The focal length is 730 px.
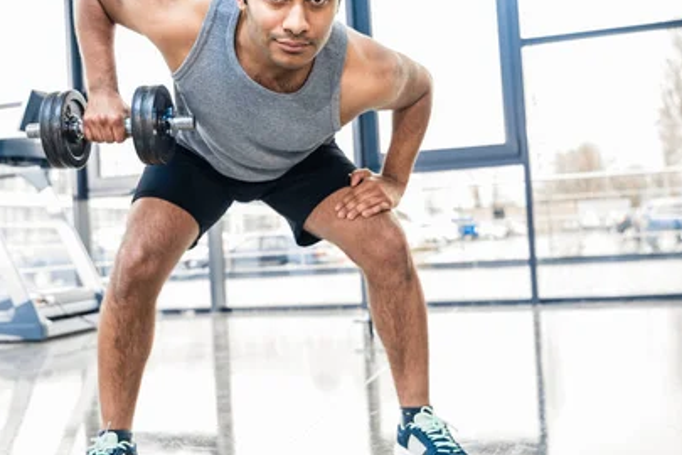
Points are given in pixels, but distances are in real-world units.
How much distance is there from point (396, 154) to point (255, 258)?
3.33 metres

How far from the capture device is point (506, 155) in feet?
14.3

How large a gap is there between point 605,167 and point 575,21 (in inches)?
34.8

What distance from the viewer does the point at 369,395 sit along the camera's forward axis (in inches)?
84.8

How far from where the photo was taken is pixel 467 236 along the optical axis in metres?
4.64

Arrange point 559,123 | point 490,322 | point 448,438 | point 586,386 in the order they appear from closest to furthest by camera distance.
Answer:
point 448,438
point 586,386
point 490,322
point 559,123

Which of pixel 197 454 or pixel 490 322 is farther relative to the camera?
pixel 490 322

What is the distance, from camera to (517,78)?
434 centimetres

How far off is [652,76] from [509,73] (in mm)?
804

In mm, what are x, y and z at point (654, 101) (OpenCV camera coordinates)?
(1811, -728, 4269)

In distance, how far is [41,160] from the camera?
3.87 meters

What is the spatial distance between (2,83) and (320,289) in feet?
9.54

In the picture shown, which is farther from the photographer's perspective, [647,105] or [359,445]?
[647,105]

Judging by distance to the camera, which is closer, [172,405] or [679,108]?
[172,405]

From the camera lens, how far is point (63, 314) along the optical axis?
13.0ft

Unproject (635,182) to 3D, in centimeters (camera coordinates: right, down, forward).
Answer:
(174, -26, 436)

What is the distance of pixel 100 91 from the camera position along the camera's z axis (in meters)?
1.40

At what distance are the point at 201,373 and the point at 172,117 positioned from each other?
58.3 inches

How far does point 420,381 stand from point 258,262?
347cm

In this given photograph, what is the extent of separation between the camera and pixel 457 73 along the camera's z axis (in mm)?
4542

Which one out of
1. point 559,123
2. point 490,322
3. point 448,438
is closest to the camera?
point 448,438

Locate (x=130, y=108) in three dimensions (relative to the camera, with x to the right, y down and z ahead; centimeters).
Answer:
(-41, -23, 139)

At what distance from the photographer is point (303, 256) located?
4.97 m
